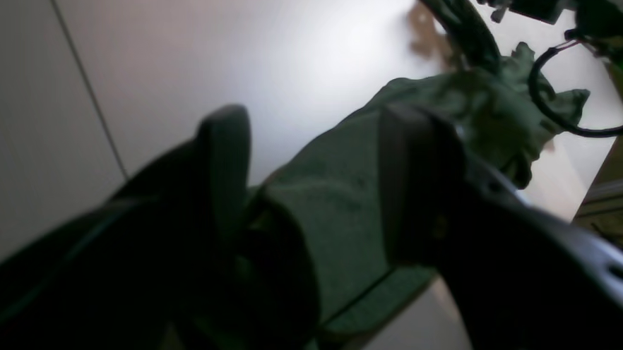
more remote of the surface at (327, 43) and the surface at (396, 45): The surface at (396, 45)
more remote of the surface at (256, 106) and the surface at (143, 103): The surface at (256, 106)
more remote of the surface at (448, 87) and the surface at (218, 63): The surface at (448, 87)
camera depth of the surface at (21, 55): 186 millimeters
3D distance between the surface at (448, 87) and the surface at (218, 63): 272 millimeters
